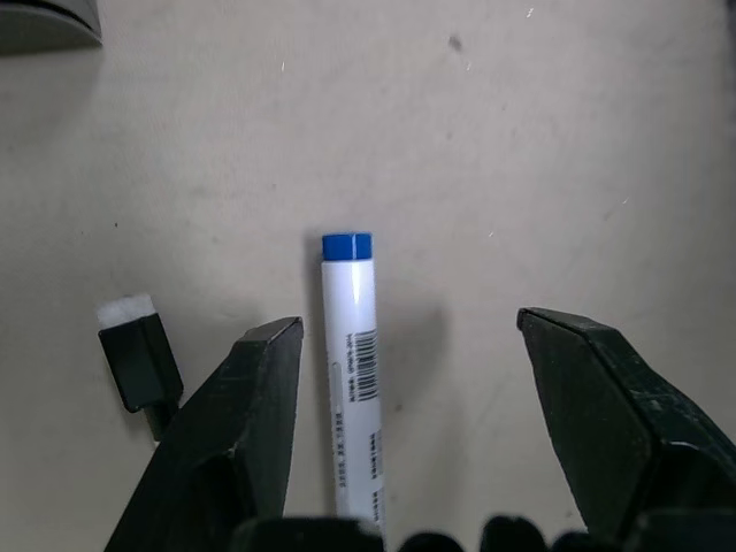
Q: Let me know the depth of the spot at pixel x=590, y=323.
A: About 8.6 cm
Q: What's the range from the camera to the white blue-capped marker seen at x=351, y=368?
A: About 12.2 cm
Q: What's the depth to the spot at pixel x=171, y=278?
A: About 13.1 cm
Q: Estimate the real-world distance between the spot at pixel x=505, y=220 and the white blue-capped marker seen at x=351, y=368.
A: About 6.4 cm
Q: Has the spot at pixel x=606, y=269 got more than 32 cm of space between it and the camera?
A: No
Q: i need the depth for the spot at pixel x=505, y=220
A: About 13.8 cm
